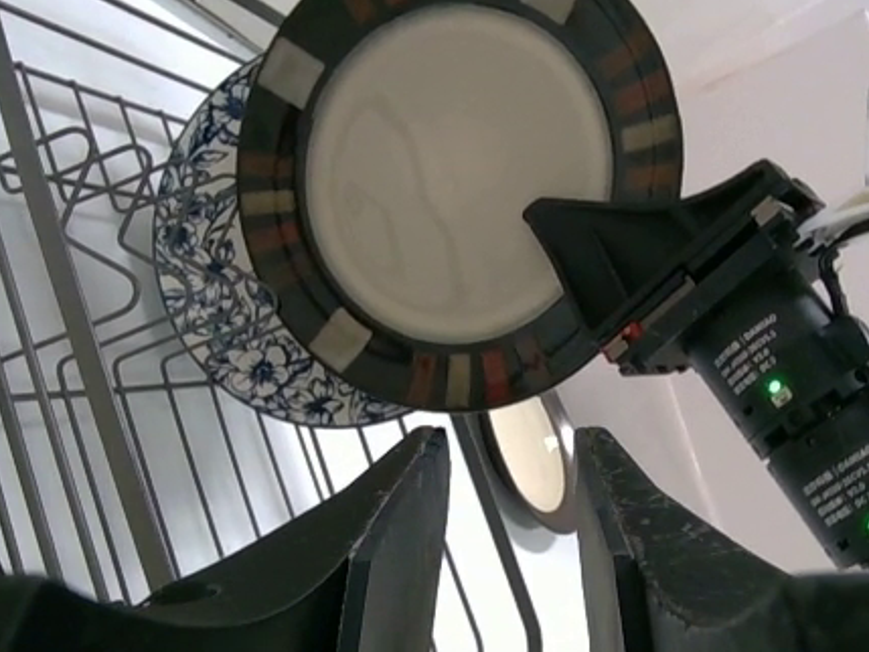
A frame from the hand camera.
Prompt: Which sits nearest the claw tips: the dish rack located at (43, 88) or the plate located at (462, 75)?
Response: plate

